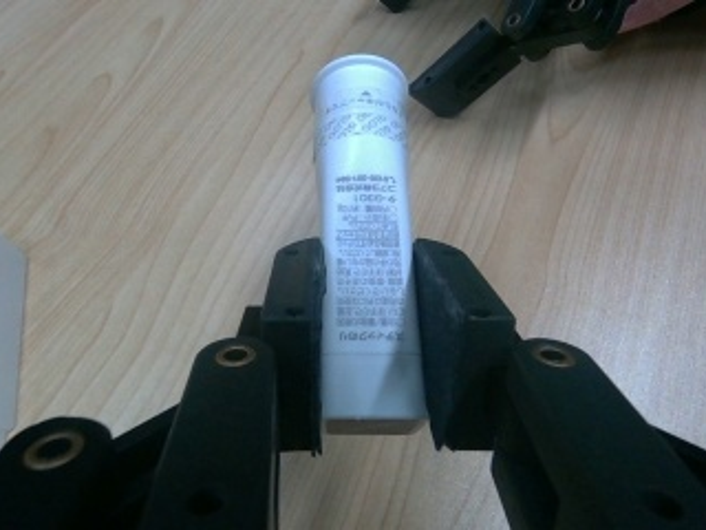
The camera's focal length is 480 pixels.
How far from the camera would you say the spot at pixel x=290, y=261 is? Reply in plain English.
9.4 centimeters or so.
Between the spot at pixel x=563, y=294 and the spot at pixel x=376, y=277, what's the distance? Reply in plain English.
I get 9.8 centimeters.
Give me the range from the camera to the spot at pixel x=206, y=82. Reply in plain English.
Roughly 23.6 centimeters from the viewpoint.
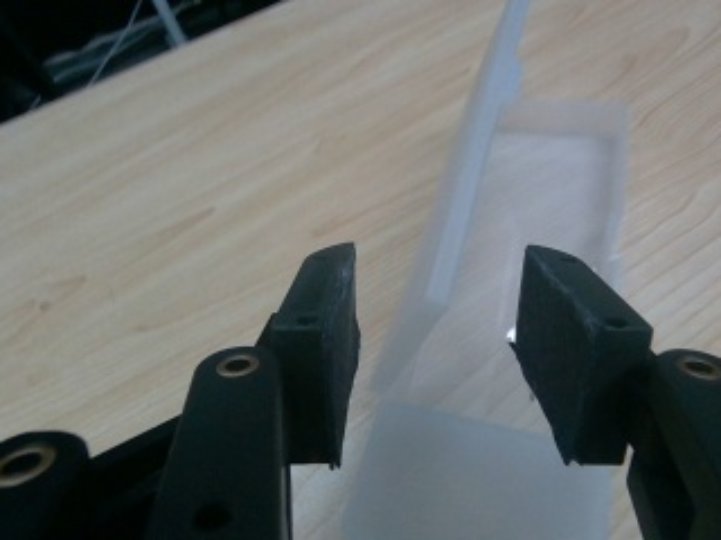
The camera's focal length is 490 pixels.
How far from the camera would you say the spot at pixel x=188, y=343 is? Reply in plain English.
22.1 centimeters or so.
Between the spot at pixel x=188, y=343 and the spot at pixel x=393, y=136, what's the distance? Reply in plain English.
I get 15.3 centimeters.
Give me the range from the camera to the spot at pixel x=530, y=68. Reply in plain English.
Roughly 28.7 centimeters from the viewpoint.
